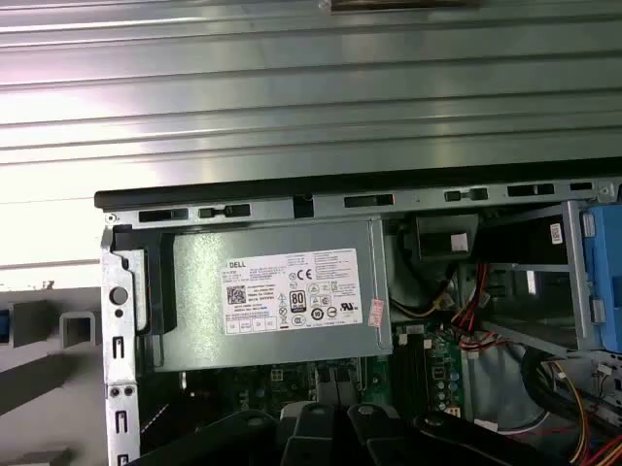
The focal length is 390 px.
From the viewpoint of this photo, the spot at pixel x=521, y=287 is 37 centimetres away.
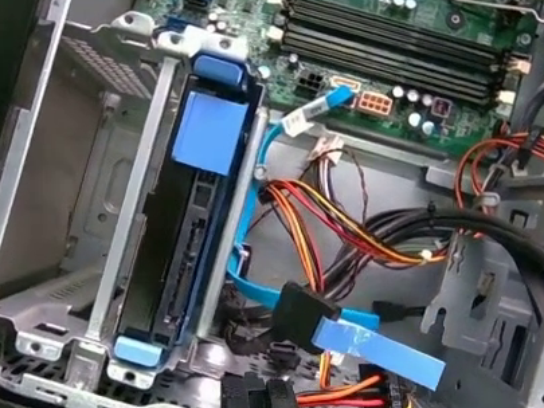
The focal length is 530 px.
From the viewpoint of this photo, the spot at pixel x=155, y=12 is 33 centimetres away.
